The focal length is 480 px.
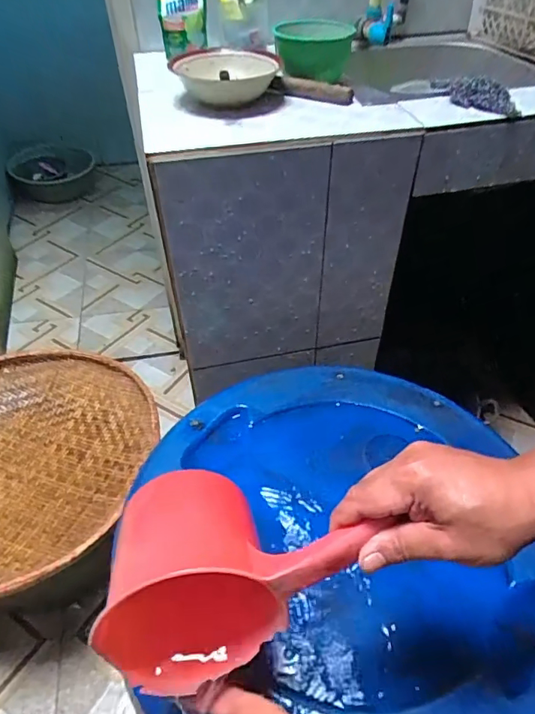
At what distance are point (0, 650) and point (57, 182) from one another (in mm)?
1923

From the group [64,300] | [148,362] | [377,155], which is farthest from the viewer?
[64,300]

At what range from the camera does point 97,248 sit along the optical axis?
2048mm

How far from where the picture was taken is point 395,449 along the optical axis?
2.100 feet

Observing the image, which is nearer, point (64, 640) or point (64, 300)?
point (64, 640)

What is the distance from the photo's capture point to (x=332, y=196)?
29.02 inches

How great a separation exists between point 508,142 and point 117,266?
1581 millimetres

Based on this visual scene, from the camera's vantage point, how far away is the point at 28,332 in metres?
1.660

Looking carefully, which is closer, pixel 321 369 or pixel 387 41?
pixel 321 369

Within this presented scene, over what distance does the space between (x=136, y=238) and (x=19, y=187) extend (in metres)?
0.590

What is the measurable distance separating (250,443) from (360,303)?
0.380m

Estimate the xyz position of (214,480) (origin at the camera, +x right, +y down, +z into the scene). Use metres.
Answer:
(-0.047, 0.110, 0.424)

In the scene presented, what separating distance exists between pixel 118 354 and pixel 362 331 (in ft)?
3.162

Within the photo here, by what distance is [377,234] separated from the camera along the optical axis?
801 millimetres

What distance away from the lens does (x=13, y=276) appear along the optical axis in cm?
184.5

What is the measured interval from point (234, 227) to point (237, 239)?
2.1 cm

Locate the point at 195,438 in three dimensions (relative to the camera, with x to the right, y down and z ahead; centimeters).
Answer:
(-9.8, 11.1, 65.1)

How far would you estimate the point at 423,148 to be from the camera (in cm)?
71.5

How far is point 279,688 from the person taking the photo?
1.452 ft

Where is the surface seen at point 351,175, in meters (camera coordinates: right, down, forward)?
(0.126, -0.273, 0.718)

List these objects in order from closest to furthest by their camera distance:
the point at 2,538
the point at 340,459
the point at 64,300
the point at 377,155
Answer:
the point at 340,459
the point at 377,155
the point at 2,538
the point at 64,300

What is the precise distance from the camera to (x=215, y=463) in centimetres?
62.6

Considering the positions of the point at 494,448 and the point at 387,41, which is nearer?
the point at 494,448
